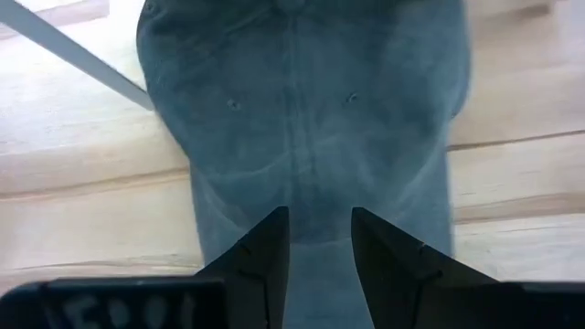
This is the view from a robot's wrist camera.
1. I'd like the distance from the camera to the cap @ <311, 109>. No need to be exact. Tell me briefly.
The distance between the lens and the cap @ <311, 109> is 0.17 m.
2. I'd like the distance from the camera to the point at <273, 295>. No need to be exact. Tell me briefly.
The distance between the lens and the point at <273, 295> is 0.07 m.
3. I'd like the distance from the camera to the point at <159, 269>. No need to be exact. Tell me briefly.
The distance between the lens and the point at <159, 269> is 0.21 m.
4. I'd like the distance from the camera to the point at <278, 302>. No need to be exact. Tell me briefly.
The distance between the lens and the point at <278, 302> is 0.08 m.
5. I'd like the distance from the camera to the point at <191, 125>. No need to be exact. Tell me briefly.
The distance between the lens and the point at <191, 125> is 0.18 m.
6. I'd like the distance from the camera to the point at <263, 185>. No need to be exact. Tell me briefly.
The distance between the lens and the point at <263, 185> is 0.18 m.
